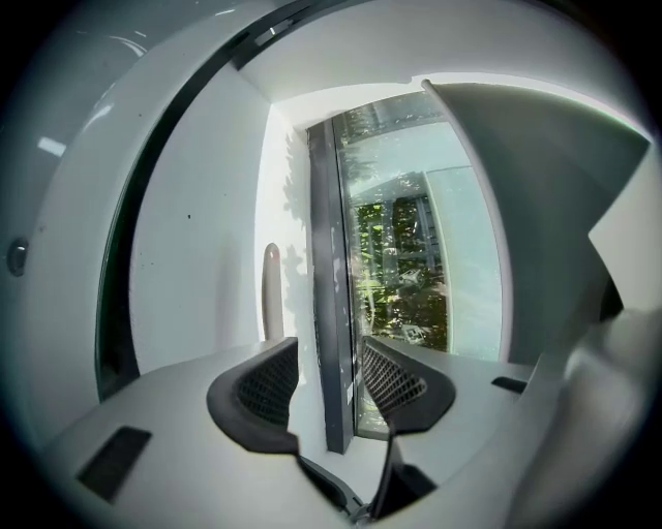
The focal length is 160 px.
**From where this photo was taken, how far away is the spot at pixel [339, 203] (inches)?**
15.1 inches.

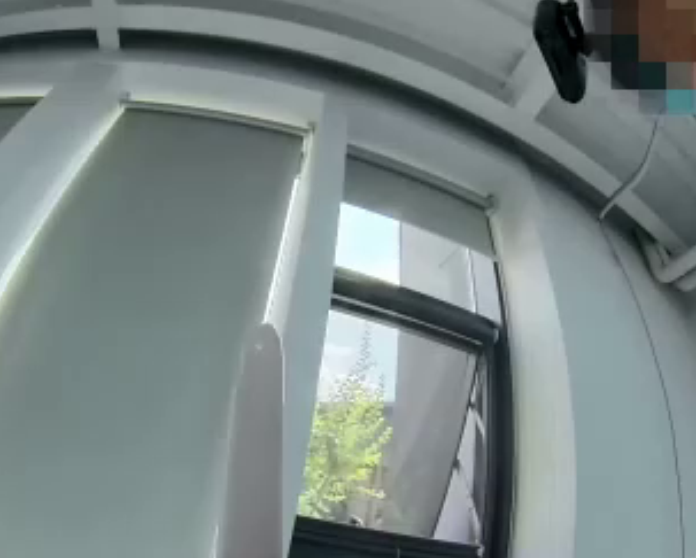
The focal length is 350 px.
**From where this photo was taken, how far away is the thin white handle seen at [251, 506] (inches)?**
2.9 inches.

